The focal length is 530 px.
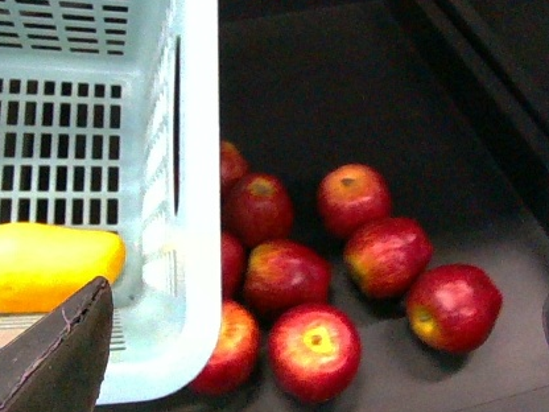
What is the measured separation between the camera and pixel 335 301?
19.40 inches

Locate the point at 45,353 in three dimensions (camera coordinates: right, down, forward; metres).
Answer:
(-0.033, 0.021, 0.078)

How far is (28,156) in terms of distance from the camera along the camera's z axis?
1.390ft

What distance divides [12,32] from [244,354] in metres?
0.31

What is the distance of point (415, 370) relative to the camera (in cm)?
45.2

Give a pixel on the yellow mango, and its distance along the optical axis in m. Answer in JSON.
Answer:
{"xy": [32, 264], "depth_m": 0.353}

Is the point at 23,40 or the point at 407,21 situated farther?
the point at 407,21

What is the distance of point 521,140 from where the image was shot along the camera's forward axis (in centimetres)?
58.3

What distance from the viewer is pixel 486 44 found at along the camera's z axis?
68.5 centimetres

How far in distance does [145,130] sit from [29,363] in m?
0.37

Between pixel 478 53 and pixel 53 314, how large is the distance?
713 millimetres

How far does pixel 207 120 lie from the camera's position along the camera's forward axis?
0.25 m

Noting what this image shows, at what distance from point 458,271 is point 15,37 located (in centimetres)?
41.2

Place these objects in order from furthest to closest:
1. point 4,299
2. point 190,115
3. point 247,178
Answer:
point 247,178 → point 4,299 → point 190,115

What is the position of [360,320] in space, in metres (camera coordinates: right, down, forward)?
(0.079, 0.103, 0.481)

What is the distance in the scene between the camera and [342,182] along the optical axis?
0.54 m

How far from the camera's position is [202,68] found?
24.9cm

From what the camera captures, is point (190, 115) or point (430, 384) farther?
point (430, 384)
